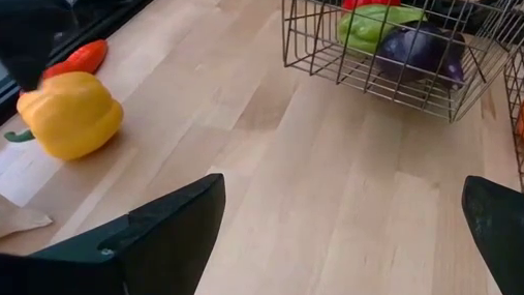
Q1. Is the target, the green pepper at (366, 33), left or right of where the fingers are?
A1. That's right.

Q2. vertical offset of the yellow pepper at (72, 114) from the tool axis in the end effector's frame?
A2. It's 3.4 centimeters down.

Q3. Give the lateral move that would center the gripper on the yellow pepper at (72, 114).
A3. From here, 23.8 centimeters left.

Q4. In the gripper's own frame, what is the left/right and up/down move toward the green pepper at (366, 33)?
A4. It's 4.8 centimeters right and 3.4 centimeters up.

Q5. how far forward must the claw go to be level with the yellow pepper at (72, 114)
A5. I'd say 20.4 centimeters.

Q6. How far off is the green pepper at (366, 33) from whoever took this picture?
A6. Its depth is about 36.9 centimeters.

